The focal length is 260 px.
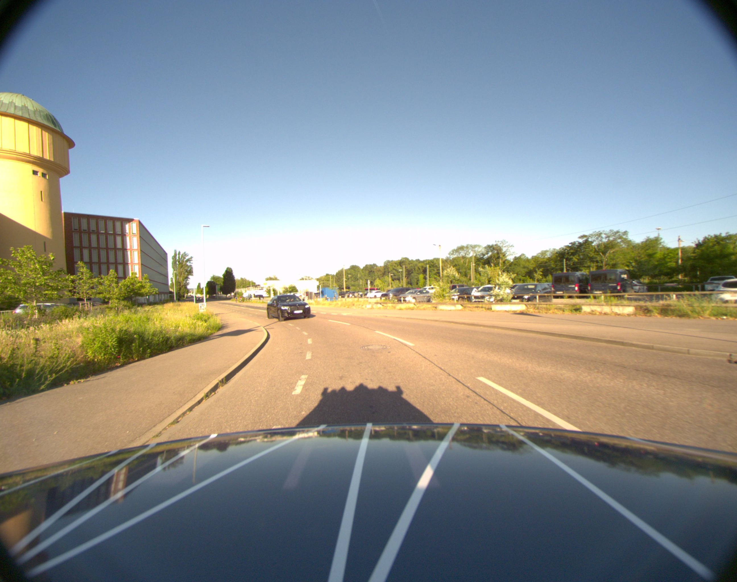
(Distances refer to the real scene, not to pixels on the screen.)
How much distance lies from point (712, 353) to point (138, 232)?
86.8 metres

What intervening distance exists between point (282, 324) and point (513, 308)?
13.1 meters

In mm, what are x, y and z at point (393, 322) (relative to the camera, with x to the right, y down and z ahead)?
(1267, 1562, 14059)

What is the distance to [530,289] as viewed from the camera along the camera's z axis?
696 inches

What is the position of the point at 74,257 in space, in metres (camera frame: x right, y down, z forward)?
(-64.93, -7.90, 56.78)

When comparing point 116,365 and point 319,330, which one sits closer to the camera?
point 116,365

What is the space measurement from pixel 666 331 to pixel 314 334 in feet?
38.6

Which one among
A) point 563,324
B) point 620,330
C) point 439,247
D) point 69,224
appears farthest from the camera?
point 69,224

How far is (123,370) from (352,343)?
5.62m

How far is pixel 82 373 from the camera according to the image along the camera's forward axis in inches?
213

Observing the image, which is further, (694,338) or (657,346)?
(694,338)

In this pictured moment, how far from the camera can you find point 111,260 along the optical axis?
197 feet

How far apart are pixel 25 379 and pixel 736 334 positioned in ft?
51.4

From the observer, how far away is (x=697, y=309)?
29.7ft

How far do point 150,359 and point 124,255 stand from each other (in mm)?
76601

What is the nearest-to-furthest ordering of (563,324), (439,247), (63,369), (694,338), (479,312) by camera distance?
(63,369) → (694,338) → (563,324) → (479,312) → (439,247)

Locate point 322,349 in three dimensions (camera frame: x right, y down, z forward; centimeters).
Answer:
(-142, 167, 776)

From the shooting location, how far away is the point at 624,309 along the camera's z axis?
10768mm

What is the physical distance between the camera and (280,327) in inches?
551

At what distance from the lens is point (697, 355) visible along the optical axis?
5.52 metres

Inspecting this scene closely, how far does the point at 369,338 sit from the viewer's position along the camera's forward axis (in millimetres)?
9102

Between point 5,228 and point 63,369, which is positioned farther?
point 5,228

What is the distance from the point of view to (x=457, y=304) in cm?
1719
